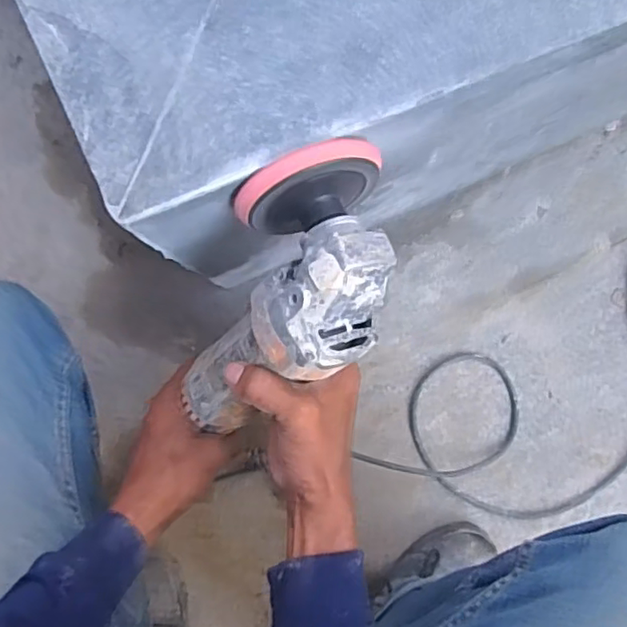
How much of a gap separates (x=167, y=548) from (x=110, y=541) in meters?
0.303

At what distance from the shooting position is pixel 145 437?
1.651 ft

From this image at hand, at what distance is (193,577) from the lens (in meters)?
0.725

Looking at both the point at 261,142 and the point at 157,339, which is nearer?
the point at 261,142

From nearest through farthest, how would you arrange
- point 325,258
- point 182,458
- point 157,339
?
point 325,258
point 182,458
point 157,339

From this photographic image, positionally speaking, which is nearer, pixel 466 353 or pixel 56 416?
pixel 56 416

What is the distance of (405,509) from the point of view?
72.0 centimetres

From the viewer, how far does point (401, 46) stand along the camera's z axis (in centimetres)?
35.1

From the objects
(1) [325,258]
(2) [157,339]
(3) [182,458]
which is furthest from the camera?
(2) [157,339]

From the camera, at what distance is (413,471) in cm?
72.4

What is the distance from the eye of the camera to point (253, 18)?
0.352 meters

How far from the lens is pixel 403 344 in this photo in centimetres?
73.7

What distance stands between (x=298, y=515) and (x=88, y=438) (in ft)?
0.721

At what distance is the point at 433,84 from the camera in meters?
0.349

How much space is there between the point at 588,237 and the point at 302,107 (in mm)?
538

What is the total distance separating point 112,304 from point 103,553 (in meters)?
0.368

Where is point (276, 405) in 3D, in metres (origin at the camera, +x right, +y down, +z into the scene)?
(-0.022, 0.058, 0.392)

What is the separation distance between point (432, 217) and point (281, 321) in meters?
0.418

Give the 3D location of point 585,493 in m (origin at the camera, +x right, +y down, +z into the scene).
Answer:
(0.338, 0.223, 0.726)

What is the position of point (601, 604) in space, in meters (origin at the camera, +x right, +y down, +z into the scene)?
(0.162, 0.162, 0.330)

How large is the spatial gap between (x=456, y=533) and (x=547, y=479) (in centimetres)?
13.9

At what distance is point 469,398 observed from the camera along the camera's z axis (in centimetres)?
73.5
